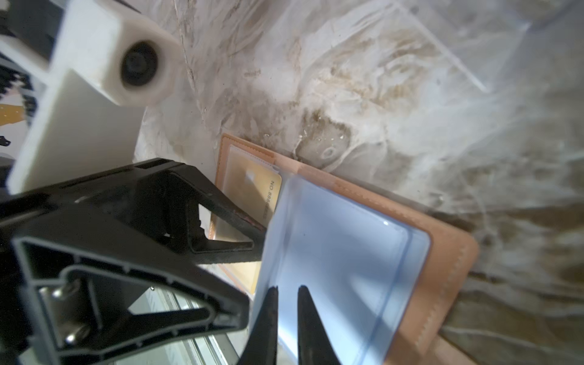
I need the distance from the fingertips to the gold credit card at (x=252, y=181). 7.5 centimetres
